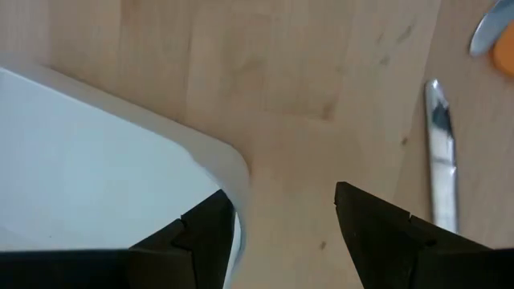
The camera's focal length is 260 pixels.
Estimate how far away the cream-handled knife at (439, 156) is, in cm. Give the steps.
Real size ≈ 1.5 cm
Opposite edges: (429, 157), (455, 155)
Size in the image = √((455 − 429)² + (157 − 155)²) = 26 px
Depth = focal length × real size ÷ size in the image = 260 × 1.5 ÷ 26 = 15.0 cm
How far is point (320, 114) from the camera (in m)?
0.159
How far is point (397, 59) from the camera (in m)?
0.150
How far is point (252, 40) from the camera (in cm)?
15.7
